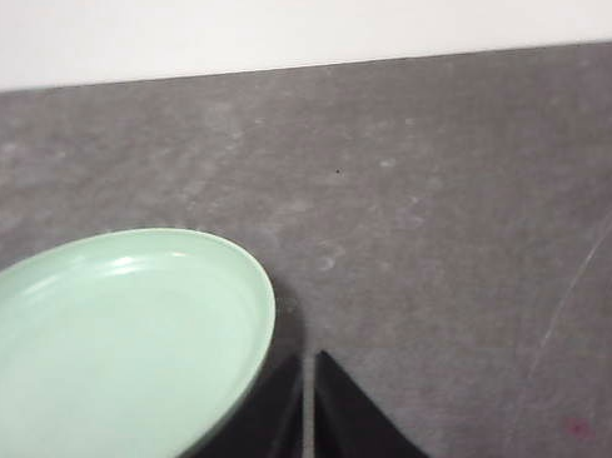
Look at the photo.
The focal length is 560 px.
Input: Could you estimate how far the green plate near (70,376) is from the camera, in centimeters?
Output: 30.2cm
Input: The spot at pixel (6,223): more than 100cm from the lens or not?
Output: no
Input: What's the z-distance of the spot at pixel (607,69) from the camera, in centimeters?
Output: 56.7cm
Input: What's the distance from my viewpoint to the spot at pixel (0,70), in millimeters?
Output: 790mm
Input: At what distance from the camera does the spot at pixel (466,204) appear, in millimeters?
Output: 394mm
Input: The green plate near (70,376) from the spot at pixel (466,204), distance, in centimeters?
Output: 27.2cm
